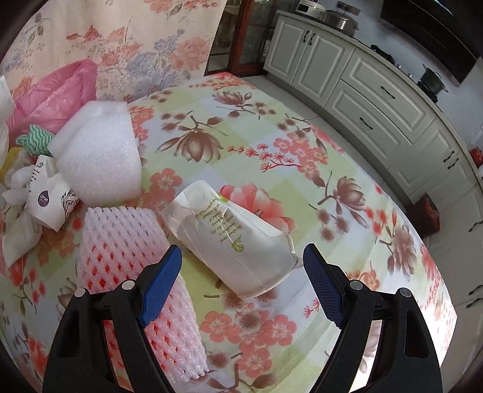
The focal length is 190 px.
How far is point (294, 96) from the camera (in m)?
1.52
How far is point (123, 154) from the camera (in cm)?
10.9
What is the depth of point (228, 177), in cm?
18.4
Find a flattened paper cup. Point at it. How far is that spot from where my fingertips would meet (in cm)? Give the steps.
Where the fingertips would meet: at (244, 251), depth ~ 12.9 cm
Flattened paper cup: at (232, 239), depth ~ 11.5 cm
Ahead = object depth - fingertip depth = 11.5 - 12.9 = -1.4 cm
Right of the fingertips ~ -0.7 cm
Down from the fingertips ~ -1.2 cm
Total distance = sqrt(ahead**2 + right**2 + down**2) = sqrt((-1.4)**2 + (-0.7)**2 + (-1.2)**2) = 2.0 cm
